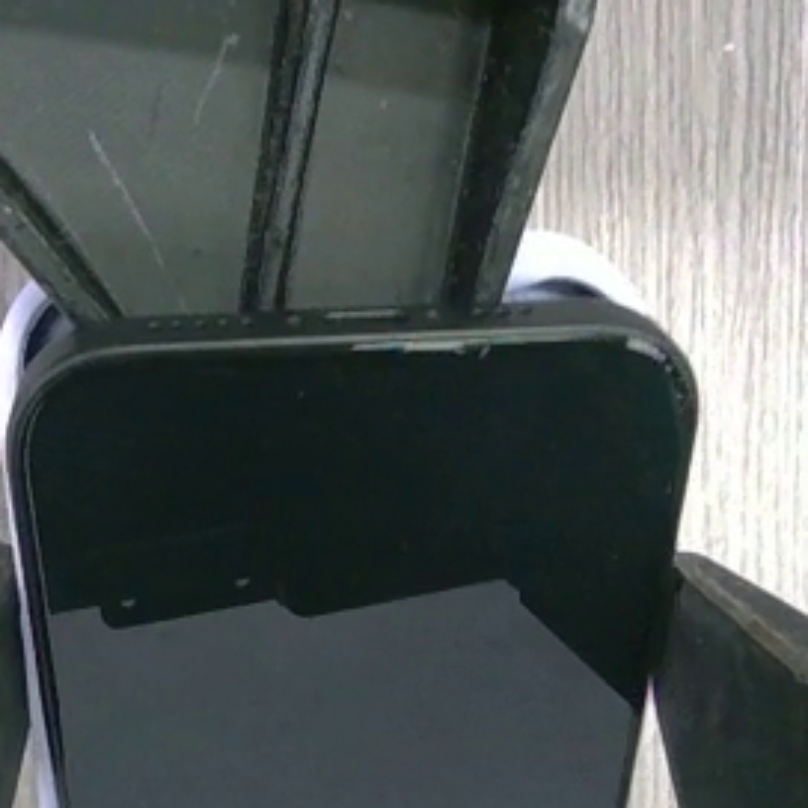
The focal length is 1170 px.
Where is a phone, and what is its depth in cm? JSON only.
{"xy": [346, 559], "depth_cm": 12.0}
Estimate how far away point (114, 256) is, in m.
0.12
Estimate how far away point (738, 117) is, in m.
0.28
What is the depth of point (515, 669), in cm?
13.1
